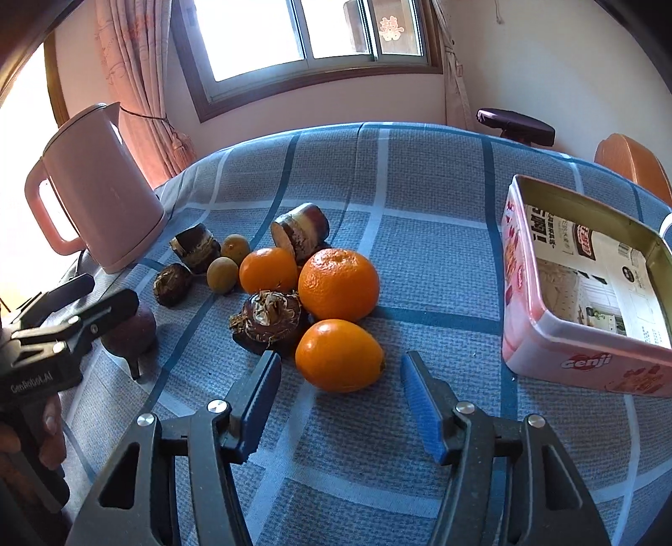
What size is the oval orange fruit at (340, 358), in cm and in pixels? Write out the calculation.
Actual size ~ 3.8 cm
Opposite edges: (302, 336), (377, 379)
Size in pixels = sqrt((377 - 302)**2 + (379 - 336)**2) = 86 px
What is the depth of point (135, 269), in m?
0.225
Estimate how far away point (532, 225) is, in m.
0.172
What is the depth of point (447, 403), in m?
0.074
